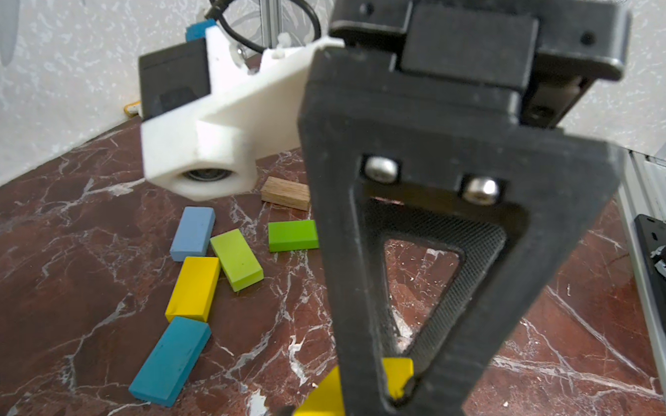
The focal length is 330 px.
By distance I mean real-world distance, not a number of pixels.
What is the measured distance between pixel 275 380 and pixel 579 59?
0.925 feet

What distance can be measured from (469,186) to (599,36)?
3.7 centimetres

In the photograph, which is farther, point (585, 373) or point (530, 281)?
point (585, 373)

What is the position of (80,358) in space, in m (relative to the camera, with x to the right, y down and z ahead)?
(-0.198, 0.112, 0.282)

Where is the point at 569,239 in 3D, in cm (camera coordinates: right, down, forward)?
(4.4, 0.5, 5.8)

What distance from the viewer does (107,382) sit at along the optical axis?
0.885ft

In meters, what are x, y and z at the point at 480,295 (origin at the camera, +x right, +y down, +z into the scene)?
(0.030, 0.017, 0.064)

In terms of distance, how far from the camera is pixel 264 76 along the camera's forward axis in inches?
4.44

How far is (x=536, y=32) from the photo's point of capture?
65mm

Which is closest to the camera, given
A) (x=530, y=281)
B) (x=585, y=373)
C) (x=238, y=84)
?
(x=530, y=281)

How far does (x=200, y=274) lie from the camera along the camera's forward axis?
0.326 meters

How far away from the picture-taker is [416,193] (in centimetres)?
7.2

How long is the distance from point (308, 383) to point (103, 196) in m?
0.310

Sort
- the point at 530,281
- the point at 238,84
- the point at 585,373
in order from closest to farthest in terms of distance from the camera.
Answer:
the point at 530,281 → the point at 238,84 → the point at 585,373

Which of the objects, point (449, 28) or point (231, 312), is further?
point (231, 312)

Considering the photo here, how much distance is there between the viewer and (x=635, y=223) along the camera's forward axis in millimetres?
441

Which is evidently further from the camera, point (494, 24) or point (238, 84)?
point (238, 84)

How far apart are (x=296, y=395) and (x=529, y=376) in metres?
0.211

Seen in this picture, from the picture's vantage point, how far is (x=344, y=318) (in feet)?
0.238

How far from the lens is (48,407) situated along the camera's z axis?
0.841ft

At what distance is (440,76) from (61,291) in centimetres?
37.8

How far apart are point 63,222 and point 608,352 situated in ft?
1.878

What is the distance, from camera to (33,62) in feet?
1.461
